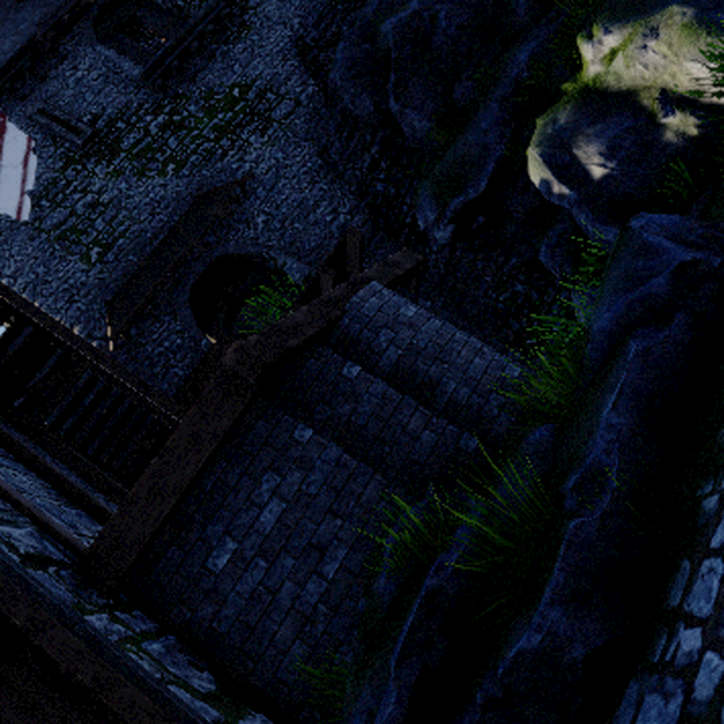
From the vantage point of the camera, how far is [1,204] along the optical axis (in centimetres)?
746

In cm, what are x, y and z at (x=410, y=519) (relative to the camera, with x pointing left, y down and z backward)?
(-41, 136, -594)

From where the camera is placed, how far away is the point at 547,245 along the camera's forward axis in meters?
13.2

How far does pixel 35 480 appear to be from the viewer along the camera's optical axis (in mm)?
8455

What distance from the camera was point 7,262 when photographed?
18758 mm

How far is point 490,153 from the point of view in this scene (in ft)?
45.0

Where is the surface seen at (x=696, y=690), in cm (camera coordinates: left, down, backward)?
(-166, 162, -352)

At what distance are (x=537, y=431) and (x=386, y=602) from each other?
2.06 meters

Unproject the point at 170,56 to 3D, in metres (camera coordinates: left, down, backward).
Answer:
(6.39, -10.19, -20.54)

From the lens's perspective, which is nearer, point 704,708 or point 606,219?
point 704,708

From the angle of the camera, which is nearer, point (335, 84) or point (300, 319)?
point (300, 319)

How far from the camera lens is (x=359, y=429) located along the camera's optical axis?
723 centimetres

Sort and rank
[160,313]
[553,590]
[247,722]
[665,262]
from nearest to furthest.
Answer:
[553,590]
[247,722]
[665,262]
[160,313]

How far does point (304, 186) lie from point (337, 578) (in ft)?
49.5

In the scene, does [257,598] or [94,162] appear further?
[94,162]

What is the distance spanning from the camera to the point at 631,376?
17.5 feet

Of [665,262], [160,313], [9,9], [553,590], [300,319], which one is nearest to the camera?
[553,590]

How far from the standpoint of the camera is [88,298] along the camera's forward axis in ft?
60.4

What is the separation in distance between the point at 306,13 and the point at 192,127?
5.95m

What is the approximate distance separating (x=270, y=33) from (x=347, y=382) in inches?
723

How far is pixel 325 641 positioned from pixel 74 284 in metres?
15.4

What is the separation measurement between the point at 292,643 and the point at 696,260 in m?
5.12

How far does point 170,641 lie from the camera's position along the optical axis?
602cm
